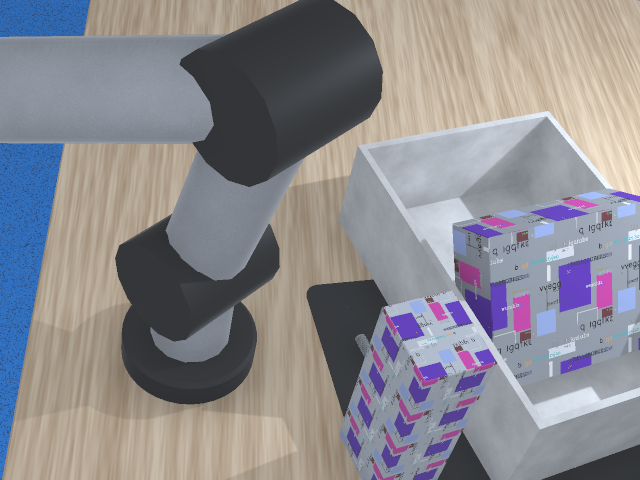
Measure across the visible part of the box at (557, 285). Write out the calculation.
Physical size ≈ 17.7 cm
Endpoints: (539, 204), (576, 369)
Size in the image = √((576 − 539)² + (369 − 204)²) = 169 px
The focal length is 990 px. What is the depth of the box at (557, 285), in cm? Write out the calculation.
Distance from the camera = focal length × physical size ÷ size in the image = 990 × 17.7 ÷ 169 = 103.7 cm
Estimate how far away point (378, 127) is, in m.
1.313
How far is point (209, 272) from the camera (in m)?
0.861
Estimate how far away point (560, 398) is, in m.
1.056
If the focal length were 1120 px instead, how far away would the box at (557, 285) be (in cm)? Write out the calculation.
Distance from the camera = focal length × physical size ÷ size in the image = 1120 × 17.7 ÷ 169 = 117.3 cm
